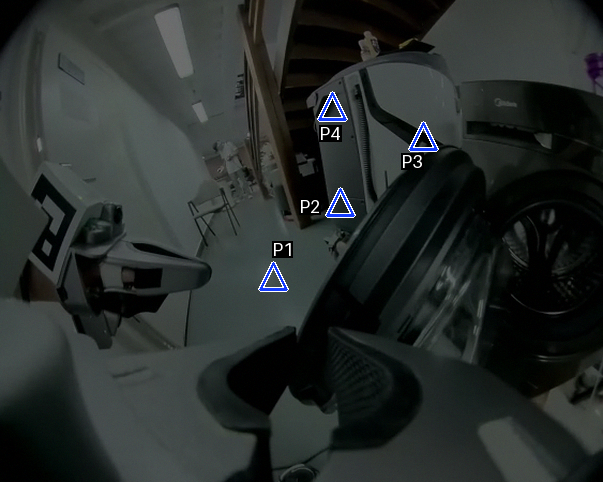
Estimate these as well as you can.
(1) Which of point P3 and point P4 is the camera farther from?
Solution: point P4
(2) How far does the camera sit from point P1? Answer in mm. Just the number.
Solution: 1249
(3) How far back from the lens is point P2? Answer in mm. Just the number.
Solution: 882
